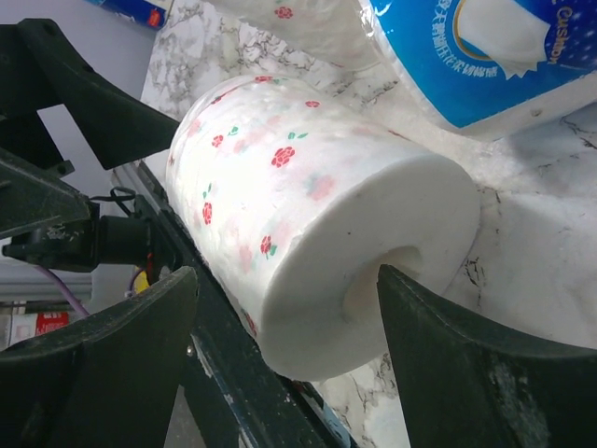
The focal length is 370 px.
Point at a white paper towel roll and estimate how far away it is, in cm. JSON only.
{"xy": [297, 195], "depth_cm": 11.4}
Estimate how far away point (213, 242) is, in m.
0.143
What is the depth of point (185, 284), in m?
0.132
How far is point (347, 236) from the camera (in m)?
0.115
